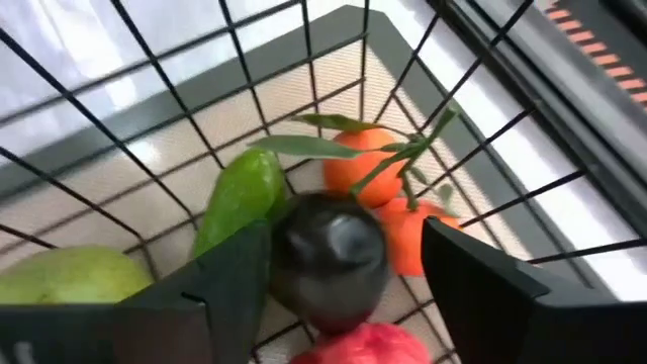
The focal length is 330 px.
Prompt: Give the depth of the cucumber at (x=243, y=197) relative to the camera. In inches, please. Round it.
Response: 6 inches

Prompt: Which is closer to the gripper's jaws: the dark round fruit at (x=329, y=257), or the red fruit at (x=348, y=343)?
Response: the dark round fruit

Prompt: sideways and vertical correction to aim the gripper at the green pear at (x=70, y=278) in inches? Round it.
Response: left 4 inches and down 1 inch

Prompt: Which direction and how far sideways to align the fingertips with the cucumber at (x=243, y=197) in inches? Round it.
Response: left 2 inches

